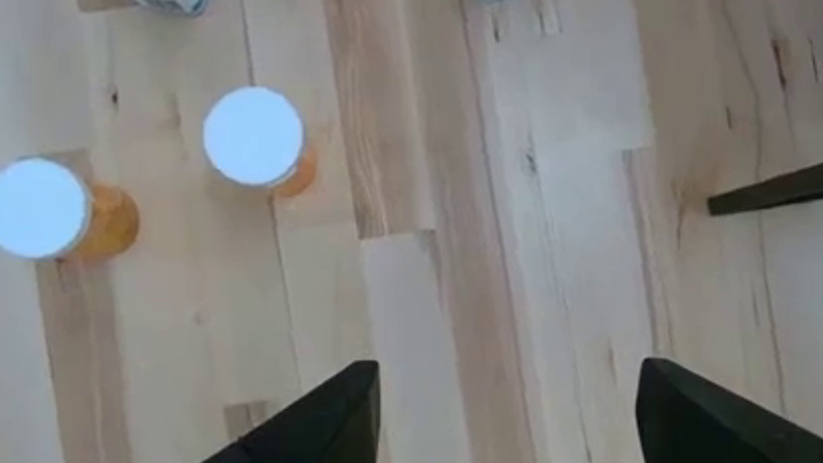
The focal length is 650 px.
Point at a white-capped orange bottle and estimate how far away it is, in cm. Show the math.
Location: (61, 216)
Endpoints: (61, 166), (61, 256)
Size in the image = 256 - 166 = 90 px
True size ~ 4.1 cm
Distance from the camera = focal length * true size / size in the image = 650 * 4.1 / 90 = 29.6 cm
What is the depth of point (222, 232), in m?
0.361
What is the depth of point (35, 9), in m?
0.356
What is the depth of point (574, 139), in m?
0.371
